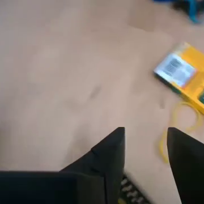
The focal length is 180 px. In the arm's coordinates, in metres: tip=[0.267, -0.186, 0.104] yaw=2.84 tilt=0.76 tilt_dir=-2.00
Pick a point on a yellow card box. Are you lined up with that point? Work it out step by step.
Yellow card box: pixel (203, 90)
Going straight down, the gripper lands at: (126, 158)
Gap right in the image ~ 0.100 m
Gap up in the image ~ 0.086 m
Image right, in the arm's axes = (cos(yaw), sin(yaw)) = (cos(2.84), sin(2.84)) = (-0.955, 0.297)
Image up, in the arm's axes = (-sin(yaw), cos(yaw)) = (-0.297, -0.955)
Move = gap right * image right + gap up * image up = 0.100 * (-0.955, 0.297) + 0.086 * (-0.297, -0.955) = (-0.121, -0.052) m
Goal = tip + move = (0.267, -0.186) + (-0.121, -0.052) = (0.146, -0.238) m
Length of the move = sqrt((-0.121)**2 + (-0.052)**2) = 0.132 m
Lined up (within 0.02 m)? 0.132 >= 0.02, so no
